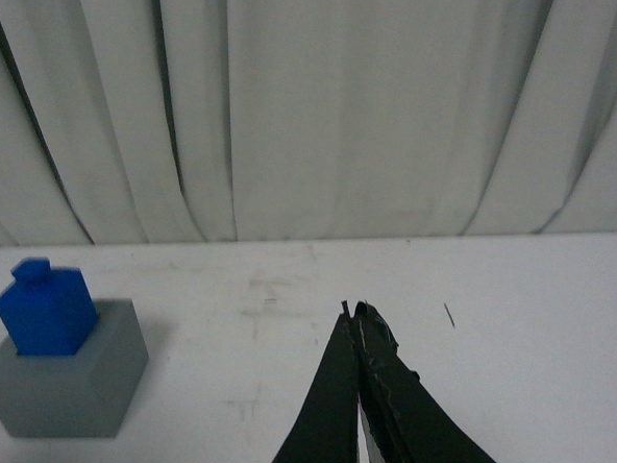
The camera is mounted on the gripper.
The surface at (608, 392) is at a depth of 397 mm.
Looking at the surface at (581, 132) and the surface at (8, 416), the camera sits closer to the surface at (8, 416).
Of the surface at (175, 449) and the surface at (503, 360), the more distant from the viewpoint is the surface at (503, 360).
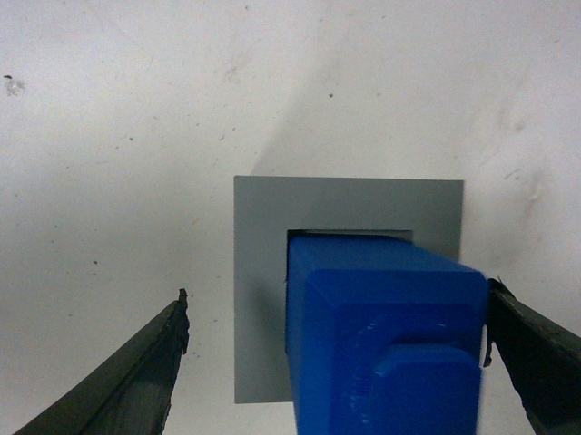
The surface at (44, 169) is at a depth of 199 mm.
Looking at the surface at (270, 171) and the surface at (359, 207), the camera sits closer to the surface at (359, 207).
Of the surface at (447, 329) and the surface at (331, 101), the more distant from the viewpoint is the surface at (331, 101).
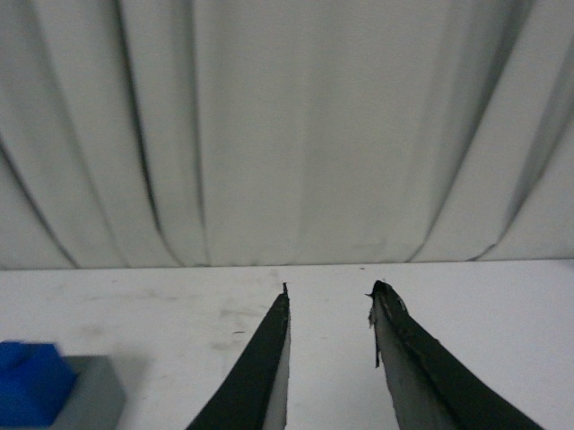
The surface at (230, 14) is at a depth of 344 mm.
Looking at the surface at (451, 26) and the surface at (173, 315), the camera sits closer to the surface at (451, 26).
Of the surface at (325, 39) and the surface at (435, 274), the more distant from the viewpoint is the surface at (435, 274).
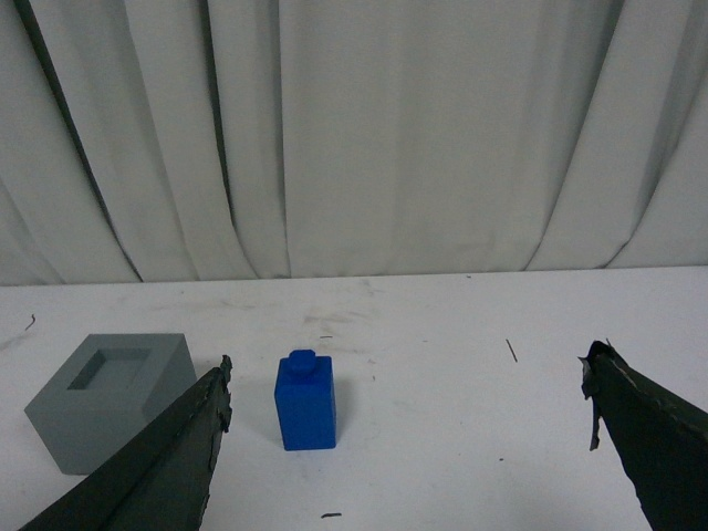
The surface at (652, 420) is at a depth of 80 mm.
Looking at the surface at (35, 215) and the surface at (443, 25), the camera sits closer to the surface at (443, 25).
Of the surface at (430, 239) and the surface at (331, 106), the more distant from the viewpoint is the surface at (430, 239).
